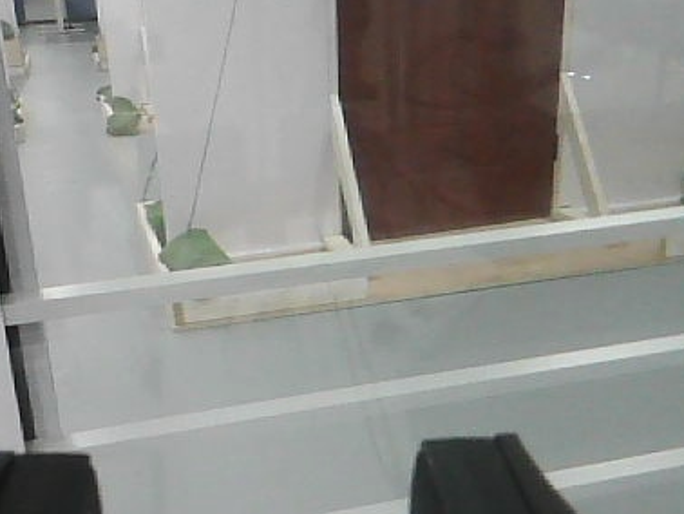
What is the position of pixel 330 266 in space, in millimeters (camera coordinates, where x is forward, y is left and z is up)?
(377, 5, -4)

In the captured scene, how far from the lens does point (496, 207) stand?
1.300ft

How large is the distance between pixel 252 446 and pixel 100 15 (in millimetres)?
197

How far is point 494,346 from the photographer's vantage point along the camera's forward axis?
16.50 inches

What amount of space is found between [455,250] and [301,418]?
102 millimetres

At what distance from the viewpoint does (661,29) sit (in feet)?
1.301

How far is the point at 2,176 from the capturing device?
33.3 centimetres

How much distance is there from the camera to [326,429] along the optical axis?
409 millimetres

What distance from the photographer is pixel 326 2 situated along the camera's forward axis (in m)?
0.351

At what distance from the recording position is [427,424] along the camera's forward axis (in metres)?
0.424

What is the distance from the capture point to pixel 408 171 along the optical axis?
0.380 metres

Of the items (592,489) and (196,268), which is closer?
(196,268)

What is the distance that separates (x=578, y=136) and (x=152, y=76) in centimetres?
18.3

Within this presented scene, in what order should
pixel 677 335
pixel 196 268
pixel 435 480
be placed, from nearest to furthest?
1. pixel 435 480
2. pixel 196 268
3. pixel 677 335

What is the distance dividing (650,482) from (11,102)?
357 mm

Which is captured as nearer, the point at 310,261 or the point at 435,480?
the point at 435,480

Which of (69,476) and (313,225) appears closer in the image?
(69,476)

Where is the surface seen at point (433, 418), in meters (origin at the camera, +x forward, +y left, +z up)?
(0.424, -0.042, -0.076)

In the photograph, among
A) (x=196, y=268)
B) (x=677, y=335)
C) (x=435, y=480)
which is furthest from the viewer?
(x=677, y=335)

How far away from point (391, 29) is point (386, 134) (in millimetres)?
42

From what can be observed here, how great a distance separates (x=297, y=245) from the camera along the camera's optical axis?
37.6 cm

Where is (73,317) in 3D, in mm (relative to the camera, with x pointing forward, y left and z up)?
(354, 109, -25)

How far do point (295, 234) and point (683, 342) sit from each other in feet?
0.662
